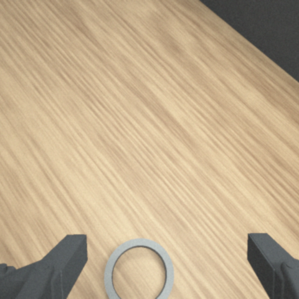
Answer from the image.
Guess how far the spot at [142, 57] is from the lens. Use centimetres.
around 58.1 cm

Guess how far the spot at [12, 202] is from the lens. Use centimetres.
around 42.8 cm

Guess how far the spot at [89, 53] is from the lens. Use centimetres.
around 57.6 cm

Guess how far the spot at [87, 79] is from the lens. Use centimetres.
around 54.5 cm

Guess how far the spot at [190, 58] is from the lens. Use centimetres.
around 59.0 cm

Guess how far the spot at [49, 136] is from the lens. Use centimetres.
around 48.3 cm

